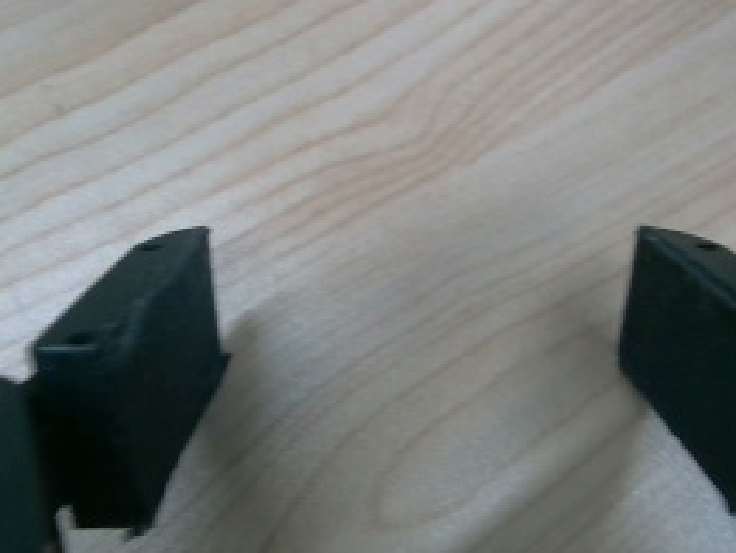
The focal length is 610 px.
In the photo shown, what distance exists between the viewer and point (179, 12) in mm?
143

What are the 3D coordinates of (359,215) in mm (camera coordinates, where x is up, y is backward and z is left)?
(12, -117, 2)

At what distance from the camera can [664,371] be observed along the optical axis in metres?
0.08

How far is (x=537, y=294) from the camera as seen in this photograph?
110mm

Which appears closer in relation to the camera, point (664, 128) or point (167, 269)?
point (167, 269)

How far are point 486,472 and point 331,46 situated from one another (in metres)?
0.10

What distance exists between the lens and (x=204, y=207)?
0.389ft

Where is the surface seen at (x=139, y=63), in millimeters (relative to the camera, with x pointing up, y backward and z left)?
(47, -136, 50)

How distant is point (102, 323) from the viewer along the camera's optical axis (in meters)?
0.07

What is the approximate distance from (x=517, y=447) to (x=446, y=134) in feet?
0.21

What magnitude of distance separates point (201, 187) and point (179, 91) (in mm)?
26

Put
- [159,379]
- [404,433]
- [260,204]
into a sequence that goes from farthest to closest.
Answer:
[260,204] > [404,433] > [159,379]

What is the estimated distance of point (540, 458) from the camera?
9.7cm

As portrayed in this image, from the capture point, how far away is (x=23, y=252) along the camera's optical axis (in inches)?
4.51

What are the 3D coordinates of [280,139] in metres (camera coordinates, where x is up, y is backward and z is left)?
(0.028, -0.126, 0.018)

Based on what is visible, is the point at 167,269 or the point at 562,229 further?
the point at 562,229

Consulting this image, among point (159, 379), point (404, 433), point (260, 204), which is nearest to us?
point (159, 379)

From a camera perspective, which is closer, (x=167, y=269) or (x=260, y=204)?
(x=167, y=269)

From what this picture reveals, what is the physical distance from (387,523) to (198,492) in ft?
0.10

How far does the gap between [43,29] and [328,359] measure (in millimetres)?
103

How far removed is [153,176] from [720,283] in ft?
0.33

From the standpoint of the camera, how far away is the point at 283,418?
100mm

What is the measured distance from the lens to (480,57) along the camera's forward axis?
0.14m
